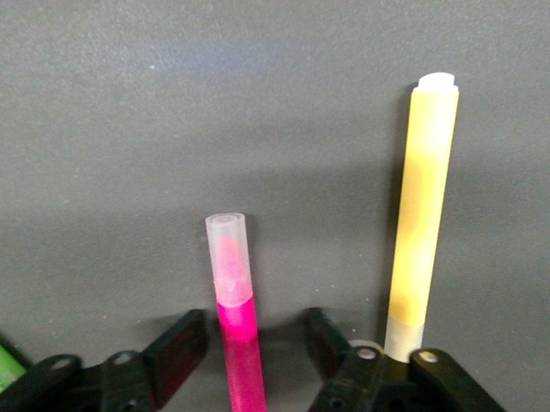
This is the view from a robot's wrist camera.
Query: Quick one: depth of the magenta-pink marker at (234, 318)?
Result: About 13.6 centimetres from the camera.
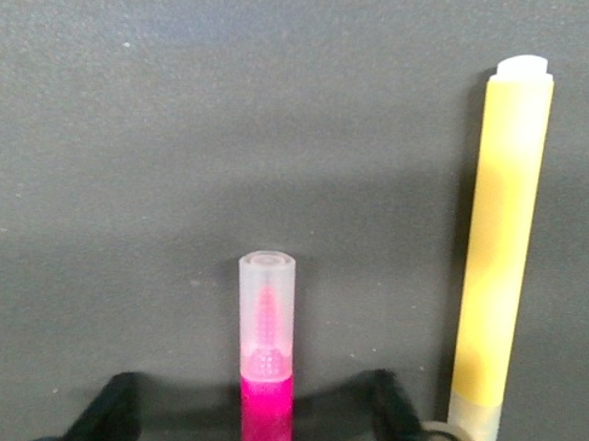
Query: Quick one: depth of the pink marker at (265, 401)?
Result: About 13.5 centimetres from the camera.
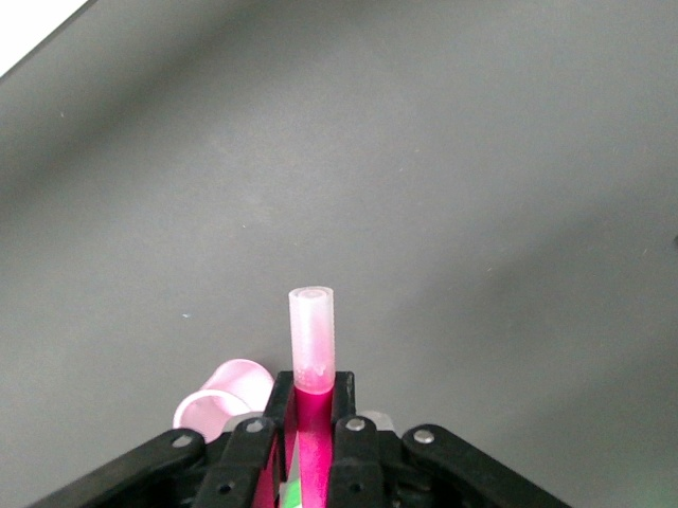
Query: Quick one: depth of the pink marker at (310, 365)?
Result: About 14.0 centimetres from the camera.
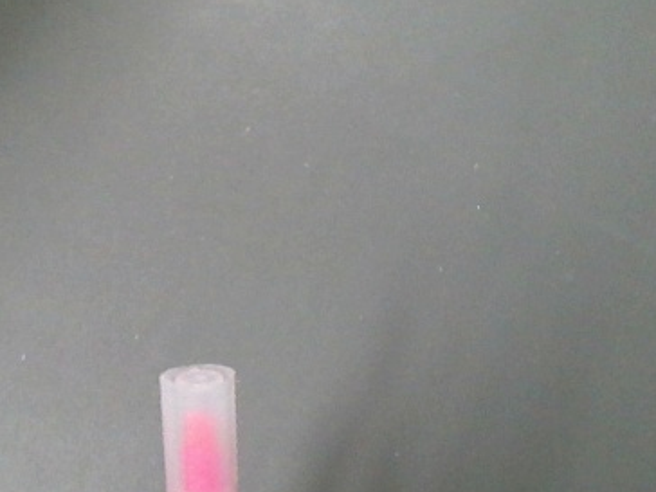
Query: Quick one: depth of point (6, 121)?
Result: About 43.0 centimetres from the camera.
